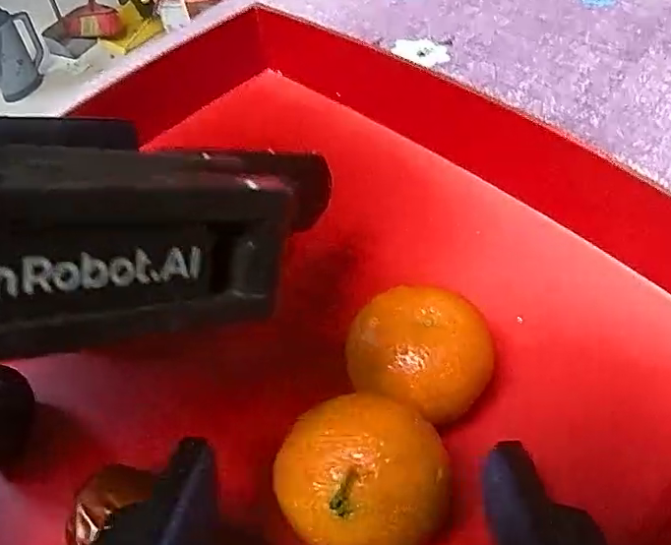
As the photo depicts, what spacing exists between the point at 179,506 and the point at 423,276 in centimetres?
10.6

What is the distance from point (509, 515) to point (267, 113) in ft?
0.621

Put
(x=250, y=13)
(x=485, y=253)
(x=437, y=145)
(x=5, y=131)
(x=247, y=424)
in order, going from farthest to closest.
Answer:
1. (x=250, y=13)
2. (x=437, y=145)
3. (x=485, y=253)
4. (x=247, y=424)
5. (x=5, y=131)

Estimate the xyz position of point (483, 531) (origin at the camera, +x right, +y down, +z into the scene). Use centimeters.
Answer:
(3.4, 6.0, 12.8)

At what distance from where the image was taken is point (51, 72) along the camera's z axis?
1.925 meters

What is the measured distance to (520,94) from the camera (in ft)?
0.751

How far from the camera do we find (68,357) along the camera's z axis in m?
0.176

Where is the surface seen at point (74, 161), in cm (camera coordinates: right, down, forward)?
(-3.3, -1.4, 7.1)

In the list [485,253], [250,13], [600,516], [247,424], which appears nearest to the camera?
[600,516]

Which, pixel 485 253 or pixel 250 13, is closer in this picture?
pixel 485 253

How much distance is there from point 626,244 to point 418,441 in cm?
9.4

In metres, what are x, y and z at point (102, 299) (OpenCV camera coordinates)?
(-0.028, 0.003, 0.068)

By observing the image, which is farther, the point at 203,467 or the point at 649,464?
the point at 649,464

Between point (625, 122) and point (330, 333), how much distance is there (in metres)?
0.144

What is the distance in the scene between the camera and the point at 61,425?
16.1cm

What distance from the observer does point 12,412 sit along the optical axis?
5.87 inches

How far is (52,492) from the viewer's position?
5.79 inches

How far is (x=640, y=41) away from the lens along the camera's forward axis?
245mm

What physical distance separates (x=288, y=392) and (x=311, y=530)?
5.2cm

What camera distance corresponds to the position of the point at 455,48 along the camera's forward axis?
258 millimetres

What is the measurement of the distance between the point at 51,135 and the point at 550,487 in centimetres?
13.3

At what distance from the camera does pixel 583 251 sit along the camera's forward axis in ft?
0.569

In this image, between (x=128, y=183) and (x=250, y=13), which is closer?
(x=128, y=183)
